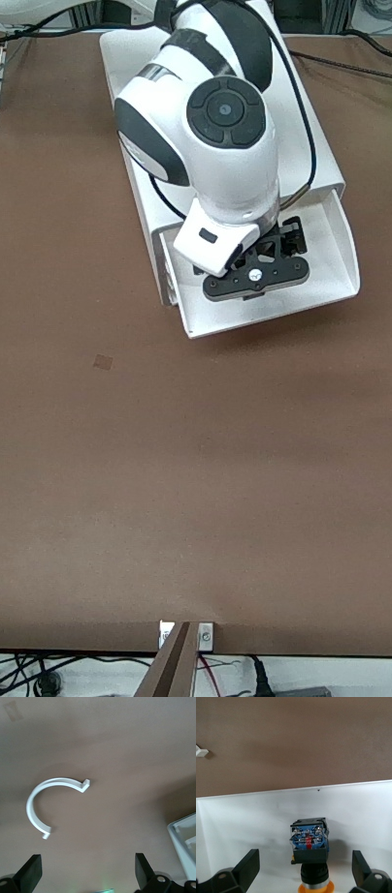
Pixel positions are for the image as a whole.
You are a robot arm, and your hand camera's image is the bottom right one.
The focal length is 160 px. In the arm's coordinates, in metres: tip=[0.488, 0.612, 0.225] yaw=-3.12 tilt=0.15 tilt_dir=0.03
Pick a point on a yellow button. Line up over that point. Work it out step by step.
Yellow button: pixel (309, 850)
Spot straight below the gripper: (307, 853)
Error right in the picture ≈ 0.005 m
Error up in the picture ≈ 0.009 m
Picture right, in the arm's axes = (cos(yaw), sin(yaw)) = (cos(-3.12), sin(-3.12)) = (-1.000, -0.022)
Picture up, in the arm's axes = (-sin(yaw), cos(yaw)) = (0.022, -1.000)
Move = error right × picture right + error up × picture up = 0.005 × (-1.000, -0.022) + 0.009 × (0.022, -1.000) = (-0.005, -0.009) m
Target = tip + move = (0.488, 0.612) + (-0.005, -0.009) = (0.483, 0.603) m
Length of the move = √((-0.005)² + (-0.009)²) = 0.010 m
Lined up already (within 0.02 m)? 0.010 < 0.02, so yes
